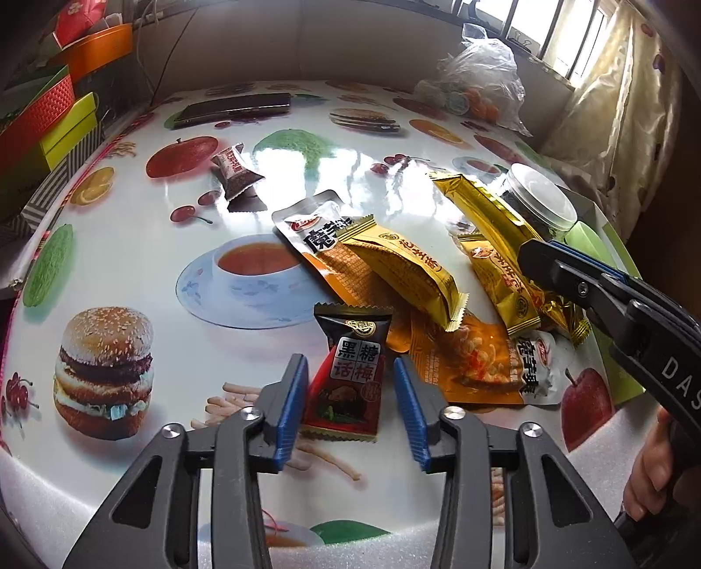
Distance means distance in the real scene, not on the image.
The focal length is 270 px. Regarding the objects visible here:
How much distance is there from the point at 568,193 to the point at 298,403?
1.206 ft

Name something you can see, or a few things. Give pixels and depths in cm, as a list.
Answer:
- worktop [132, 245]: 14.8 cm
- dark red plum packet [351, 372]: 11.3 cm

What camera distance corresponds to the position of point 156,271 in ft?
0.464

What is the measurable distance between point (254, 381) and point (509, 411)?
14.3 cm

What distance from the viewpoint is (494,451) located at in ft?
0.201

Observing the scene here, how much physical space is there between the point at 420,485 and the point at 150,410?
0.140 m

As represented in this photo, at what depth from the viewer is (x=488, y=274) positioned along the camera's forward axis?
16.2 centimetres

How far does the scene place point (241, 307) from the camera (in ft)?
0.457

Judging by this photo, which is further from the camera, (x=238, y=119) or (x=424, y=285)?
(x=238, y=119)

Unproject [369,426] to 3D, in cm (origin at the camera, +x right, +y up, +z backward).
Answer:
(1.0, -6.0, -11.1)

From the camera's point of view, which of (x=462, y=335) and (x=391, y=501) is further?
(x=462, y=335)

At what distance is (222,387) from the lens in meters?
0.116

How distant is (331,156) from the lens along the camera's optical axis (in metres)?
0.230

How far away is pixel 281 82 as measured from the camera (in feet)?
1.221

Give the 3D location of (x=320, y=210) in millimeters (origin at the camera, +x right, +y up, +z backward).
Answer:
(-19, 58, -181)

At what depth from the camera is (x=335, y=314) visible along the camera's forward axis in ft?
0.396

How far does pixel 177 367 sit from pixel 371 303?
110 millimetres

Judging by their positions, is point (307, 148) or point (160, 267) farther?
point (307, 148)
